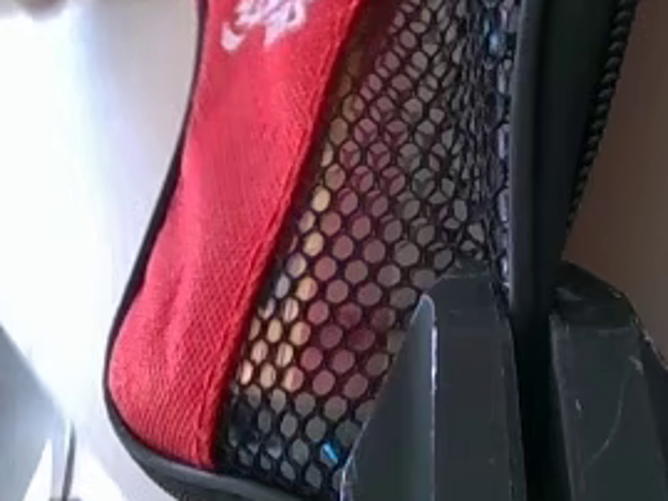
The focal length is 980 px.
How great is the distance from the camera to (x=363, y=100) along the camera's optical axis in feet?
0.480

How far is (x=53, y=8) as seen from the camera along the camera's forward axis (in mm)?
298

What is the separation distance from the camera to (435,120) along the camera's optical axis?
13.6cm

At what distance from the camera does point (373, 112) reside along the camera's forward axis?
144 millimetres

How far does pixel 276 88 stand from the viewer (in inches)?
6.35

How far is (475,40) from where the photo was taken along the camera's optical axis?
132 millimetres

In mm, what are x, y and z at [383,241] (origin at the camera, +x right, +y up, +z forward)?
(7, 1, 135)

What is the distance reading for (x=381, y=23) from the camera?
0.489 ft

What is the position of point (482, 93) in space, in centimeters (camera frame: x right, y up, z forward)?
(2.0, 2.1, 12.7)

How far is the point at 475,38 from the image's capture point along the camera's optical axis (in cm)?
13.2

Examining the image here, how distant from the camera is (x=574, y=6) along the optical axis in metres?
0.119
